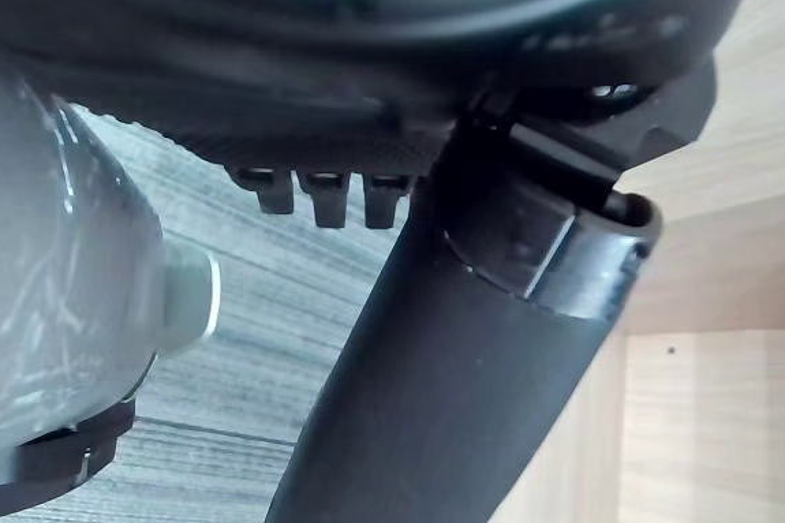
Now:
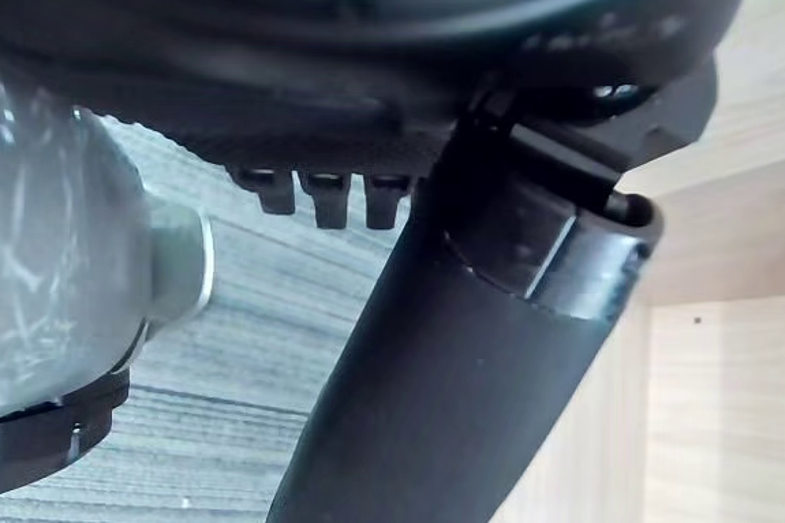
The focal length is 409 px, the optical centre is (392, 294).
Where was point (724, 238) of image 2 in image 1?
[695, 273]
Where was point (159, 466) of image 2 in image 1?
[117, 495]
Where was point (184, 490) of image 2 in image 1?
[143, 520]
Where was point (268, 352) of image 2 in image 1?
[238, 376]
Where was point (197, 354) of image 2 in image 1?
[163, 377]
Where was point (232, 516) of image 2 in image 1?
out of view
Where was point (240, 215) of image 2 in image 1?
[216, 235]
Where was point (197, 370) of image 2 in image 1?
[162, 394]
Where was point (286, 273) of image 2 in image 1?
[260, 295]
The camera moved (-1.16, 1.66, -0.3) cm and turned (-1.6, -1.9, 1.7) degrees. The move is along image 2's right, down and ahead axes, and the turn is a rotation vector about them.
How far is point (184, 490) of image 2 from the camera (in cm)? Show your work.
Same point in image 1: (143, 520)
Lens distortion: small
Corrected for the turn = (143, 520) rotated by (1.6, 1.9, -1.7) degrees = (171, 508)
Disparity in y = 508 - 490 = 18 px
Pixels from centre = 508 - 294 = 214 px
Depth = (focal length * move down - pixels from centre * move ahead) / disparity = (409 * 1.66 - 214 * (-0.3)) / 18 = (678.94 - (-64.2)) / 18 = 743.14 / 18 = 41.3 cm
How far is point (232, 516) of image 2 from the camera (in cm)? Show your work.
Same point in image 1: out of view, so can't triangulate
Depth by eye ≈ 43.1 cm
